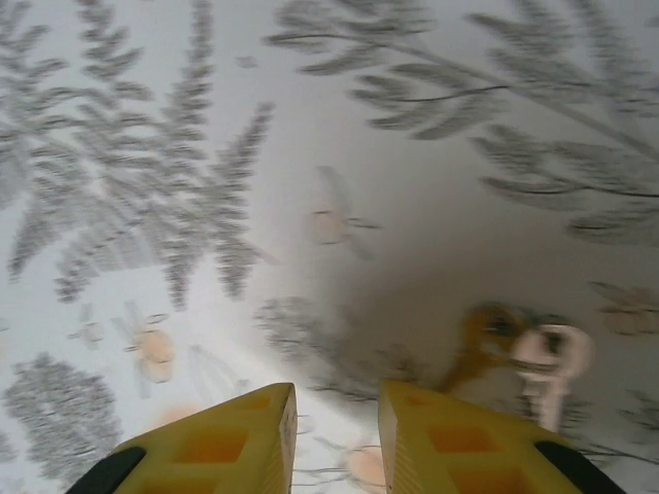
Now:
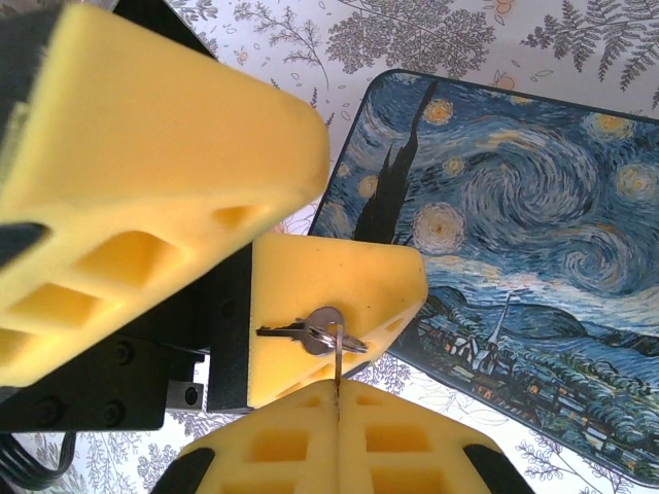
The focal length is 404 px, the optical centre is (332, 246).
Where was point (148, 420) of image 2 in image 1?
moved
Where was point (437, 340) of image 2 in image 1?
out of view
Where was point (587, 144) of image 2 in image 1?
out of view
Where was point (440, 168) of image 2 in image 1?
out of view
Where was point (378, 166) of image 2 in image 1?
out of view
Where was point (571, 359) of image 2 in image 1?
out of view
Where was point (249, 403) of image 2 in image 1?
moved
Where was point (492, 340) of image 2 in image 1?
out of view
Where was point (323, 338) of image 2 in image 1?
moved
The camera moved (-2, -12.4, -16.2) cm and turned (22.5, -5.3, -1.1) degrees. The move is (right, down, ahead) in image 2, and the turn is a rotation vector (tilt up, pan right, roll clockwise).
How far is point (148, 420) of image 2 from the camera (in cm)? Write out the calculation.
In image 1: it moved, so can't triangulate
Depth by eye ≈ 11.1 cm
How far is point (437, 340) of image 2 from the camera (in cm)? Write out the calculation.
In image 1: out of view, so can't triangulate
Depth by eye ≈ 17.4 cm
